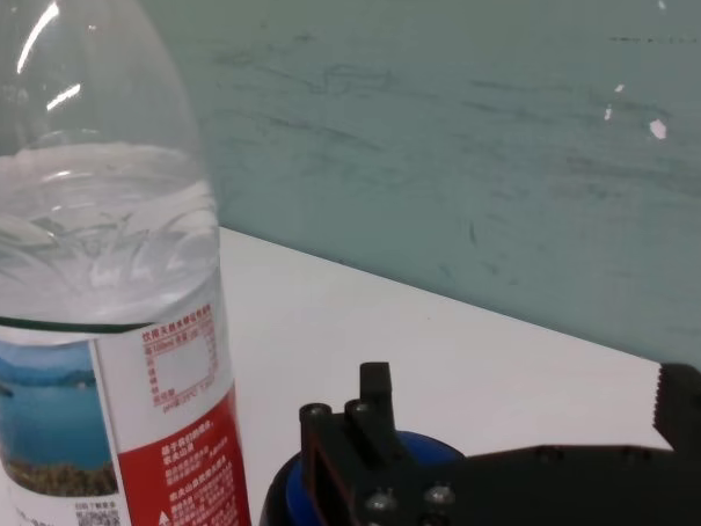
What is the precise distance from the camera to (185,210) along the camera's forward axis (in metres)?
0.17

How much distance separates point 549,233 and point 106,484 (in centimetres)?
30.6

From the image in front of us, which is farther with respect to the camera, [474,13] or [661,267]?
[474,13]

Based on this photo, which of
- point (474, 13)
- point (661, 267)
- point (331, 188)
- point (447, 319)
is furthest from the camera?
point (331, 188)

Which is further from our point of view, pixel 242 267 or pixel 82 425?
pixel 242 267

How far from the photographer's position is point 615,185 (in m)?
0.37

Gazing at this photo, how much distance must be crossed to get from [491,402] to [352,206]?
0.692 feet

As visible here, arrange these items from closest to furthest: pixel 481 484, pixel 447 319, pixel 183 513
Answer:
pixel 481 484
pixel 183 513
pixel 447 319

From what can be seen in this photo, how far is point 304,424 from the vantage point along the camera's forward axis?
151mm

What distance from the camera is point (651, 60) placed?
0.34 meters

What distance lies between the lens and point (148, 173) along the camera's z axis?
0.524 feet

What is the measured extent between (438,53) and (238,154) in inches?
8.83

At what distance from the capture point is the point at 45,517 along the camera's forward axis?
0.17 metres

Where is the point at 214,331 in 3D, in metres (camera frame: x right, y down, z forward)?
(-0.035, 0.018, 0.181)

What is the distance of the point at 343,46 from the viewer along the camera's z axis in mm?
478

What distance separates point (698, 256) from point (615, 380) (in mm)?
75

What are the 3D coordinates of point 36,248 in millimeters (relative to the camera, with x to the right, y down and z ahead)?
(-67, -3, 151)

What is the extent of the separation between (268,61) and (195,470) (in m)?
0.41

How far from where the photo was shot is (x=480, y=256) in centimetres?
44.9

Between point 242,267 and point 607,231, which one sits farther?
point 242,267

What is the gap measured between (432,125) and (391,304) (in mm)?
119

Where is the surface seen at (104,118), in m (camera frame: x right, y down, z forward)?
(-0.053, -0.031, 0.155)

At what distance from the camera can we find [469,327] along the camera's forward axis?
42.9cm
